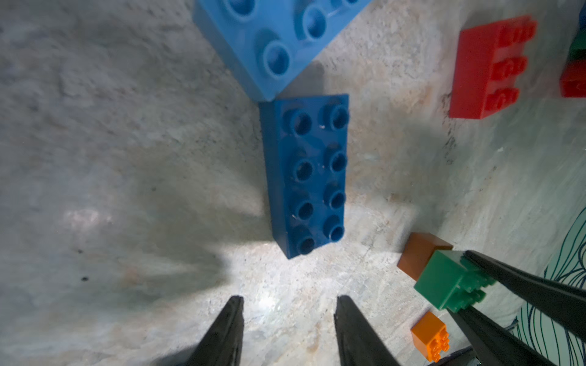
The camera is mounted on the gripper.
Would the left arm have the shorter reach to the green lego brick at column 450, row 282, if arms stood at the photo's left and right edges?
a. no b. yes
a
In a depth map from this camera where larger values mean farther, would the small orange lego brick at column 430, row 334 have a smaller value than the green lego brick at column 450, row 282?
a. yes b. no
b
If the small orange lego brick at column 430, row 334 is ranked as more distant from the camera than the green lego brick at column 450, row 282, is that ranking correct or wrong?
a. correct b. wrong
a
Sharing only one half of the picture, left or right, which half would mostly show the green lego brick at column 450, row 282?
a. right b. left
a
